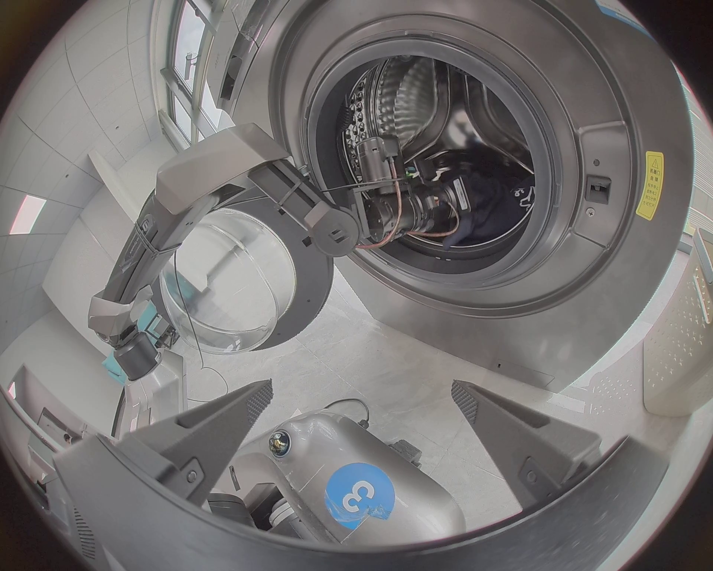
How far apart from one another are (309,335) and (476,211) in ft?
2.468

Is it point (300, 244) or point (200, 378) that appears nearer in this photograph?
point (300, 244)

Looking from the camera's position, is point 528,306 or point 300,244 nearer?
point 528,306

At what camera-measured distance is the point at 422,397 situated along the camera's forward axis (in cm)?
44.8

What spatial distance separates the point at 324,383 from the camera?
61.5cm

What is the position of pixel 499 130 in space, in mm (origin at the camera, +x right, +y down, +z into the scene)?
(267, -291, 247)

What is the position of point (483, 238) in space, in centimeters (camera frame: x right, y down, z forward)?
(20.0, -7.4, 26.8)

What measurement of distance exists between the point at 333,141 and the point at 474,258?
27.7 cm

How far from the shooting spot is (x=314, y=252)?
14.47 inches

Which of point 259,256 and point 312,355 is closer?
point 259,256

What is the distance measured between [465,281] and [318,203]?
0.227m

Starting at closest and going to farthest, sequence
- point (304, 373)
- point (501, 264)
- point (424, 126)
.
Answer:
point (501, 264), point (424, 126), point (304, 373)

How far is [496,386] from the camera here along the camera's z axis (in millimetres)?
373

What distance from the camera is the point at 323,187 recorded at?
0.969 feet

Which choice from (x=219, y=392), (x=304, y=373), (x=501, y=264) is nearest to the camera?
(x=501, y=264)

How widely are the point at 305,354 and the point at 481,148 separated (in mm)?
851

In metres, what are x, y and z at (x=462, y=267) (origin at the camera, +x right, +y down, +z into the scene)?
(0.161, -0.028, 0.273)

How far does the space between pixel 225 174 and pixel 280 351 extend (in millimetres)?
832

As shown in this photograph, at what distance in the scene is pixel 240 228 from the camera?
299 mm

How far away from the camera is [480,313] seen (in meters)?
0.281

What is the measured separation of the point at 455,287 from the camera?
0.938 ft

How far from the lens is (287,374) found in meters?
0.715

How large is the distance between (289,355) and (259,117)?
81.2cm
